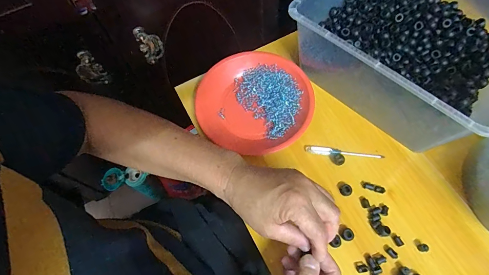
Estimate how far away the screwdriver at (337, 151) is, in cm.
45.8
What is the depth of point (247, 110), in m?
0.48
